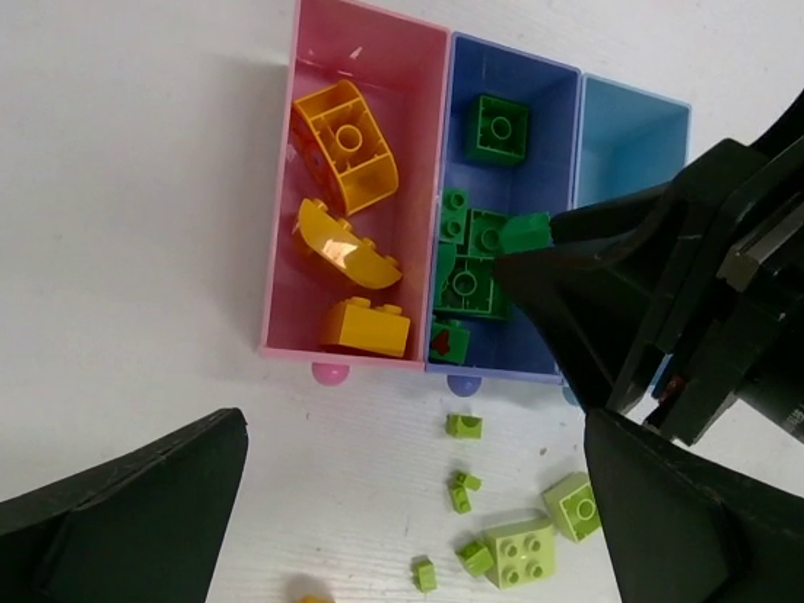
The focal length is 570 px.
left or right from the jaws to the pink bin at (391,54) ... left
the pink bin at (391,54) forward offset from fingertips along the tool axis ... 22.8 cm
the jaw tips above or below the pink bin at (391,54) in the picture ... below
